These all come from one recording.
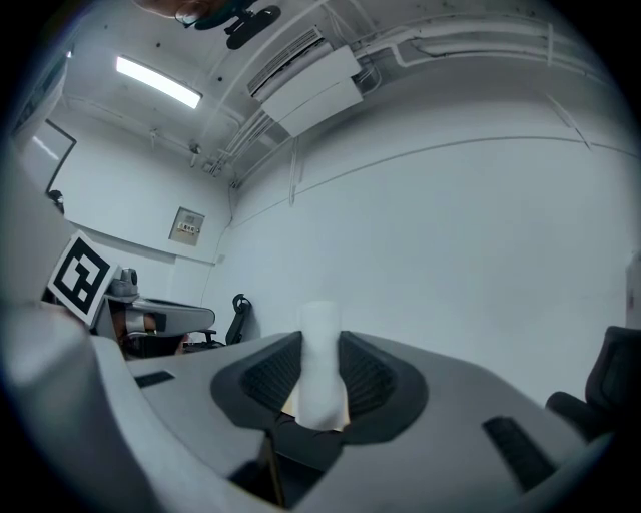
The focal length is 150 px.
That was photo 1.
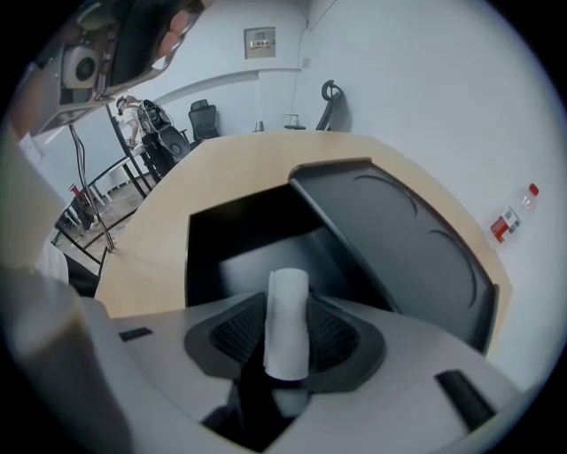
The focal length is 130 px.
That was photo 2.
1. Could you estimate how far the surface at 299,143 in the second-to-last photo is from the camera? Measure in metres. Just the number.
1.84
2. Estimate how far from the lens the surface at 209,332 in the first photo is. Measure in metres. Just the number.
1.35
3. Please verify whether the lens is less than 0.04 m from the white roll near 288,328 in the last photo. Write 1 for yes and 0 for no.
0
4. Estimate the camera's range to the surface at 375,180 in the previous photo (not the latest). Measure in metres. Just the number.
0.95
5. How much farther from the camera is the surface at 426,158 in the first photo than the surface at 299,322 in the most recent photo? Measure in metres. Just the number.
0.66
